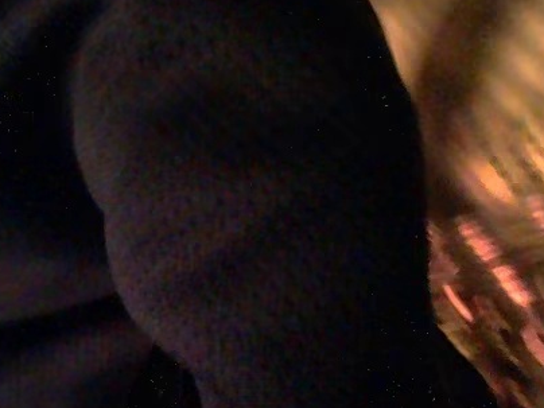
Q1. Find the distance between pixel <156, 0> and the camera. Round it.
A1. 10 cm

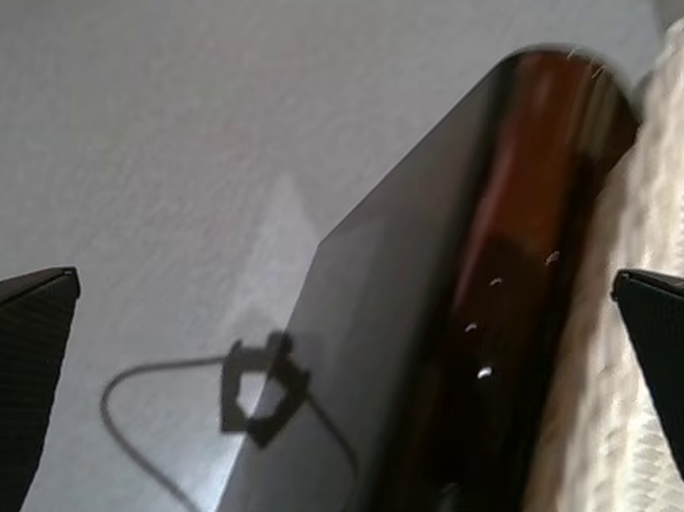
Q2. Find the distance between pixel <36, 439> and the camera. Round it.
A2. 9 cm

